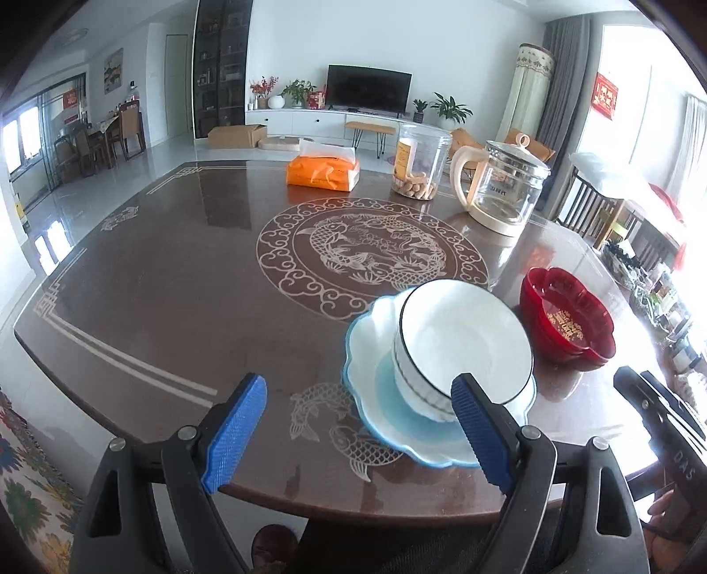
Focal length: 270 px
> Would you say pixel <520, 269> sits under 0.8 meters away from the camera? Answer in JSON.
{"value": true}
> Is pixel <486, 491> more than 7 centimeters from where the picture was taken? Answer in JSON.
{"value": true}
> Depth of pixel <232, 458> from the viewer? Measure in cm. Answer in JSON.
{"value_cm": 7.3}
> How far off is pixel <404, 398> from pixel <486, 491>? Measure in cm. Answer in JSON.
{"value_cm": 12.6}
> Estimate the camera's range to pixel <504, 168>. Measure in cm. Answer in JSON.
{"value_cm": 42.6}
